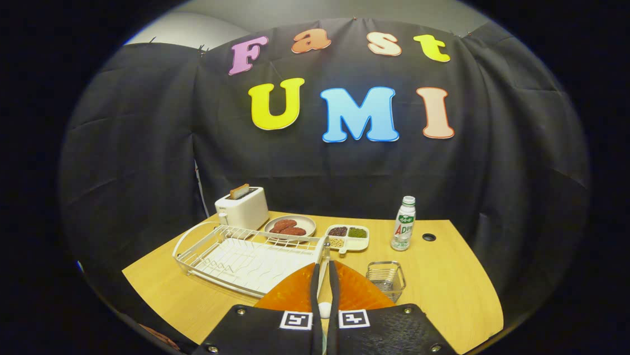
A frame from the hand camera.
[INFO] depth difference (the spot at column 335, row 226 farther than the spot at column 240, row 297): 0.353 m
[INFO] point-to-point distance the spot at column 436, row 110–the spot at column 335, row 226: 0.751 m
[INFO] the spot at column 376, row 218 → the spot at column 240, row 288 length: 0.727 m
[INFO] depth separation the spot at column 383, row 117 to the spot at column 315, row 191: 0.165 m
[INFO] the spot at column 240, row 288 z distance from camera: 0.307 m
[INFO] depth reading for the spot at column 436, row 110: 0.656 m
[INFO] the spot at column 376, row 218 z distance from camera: 0.852 m
